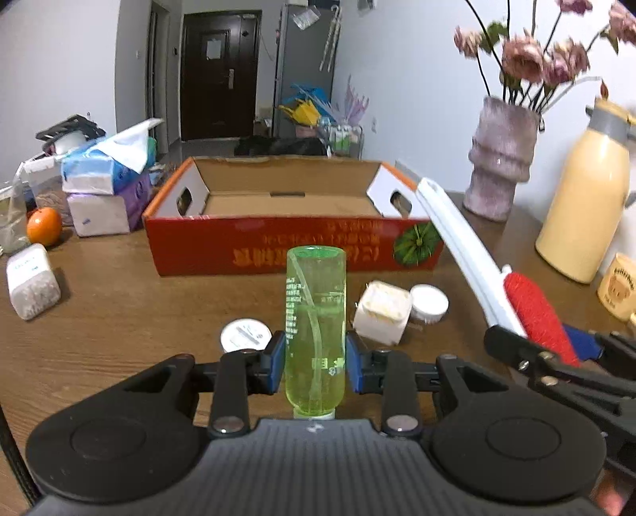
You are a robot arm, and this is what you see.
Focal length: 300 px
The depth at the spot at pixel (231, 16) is 3.0 m.
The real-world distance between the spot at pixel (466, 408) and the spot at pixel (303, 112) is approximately 2.6 m.
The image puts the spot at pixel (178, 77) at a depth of 3.4 m.
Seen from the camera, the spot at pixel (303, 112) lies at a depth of 2.3 m.
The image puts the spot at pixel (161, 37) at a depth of 2.5 m.
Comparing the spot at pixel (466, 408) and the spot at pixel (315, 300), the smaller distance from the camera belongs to the spot at pixel (466, 408).
